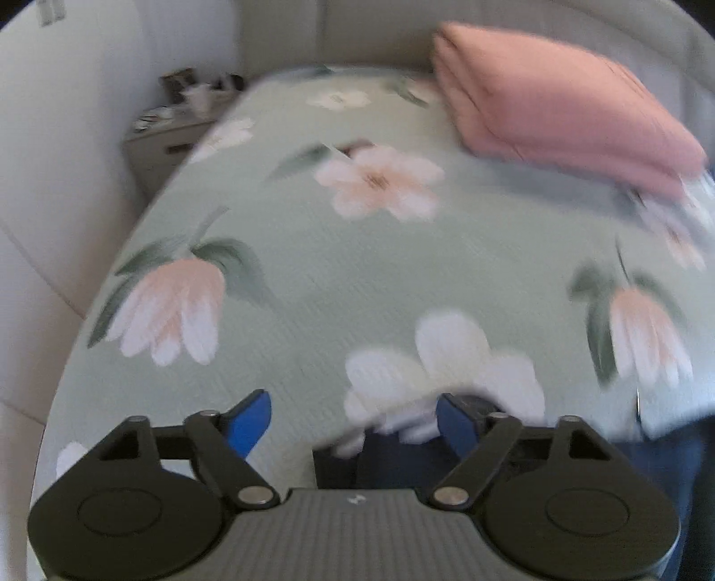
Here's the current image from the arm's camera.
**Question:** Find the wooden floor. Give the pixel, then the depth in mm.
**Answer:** not in frame

**Question:** Where in the image do you see the floral green bedspread, and how far from the camera (in mm)?
**Answer:** (x=358, y=277), 383 mm

**Question:** Please compare point (x=498, y=365) and point (x=209, y=211) and say which is nearer to the camera.
**Answer:** point (x=498, y=365)

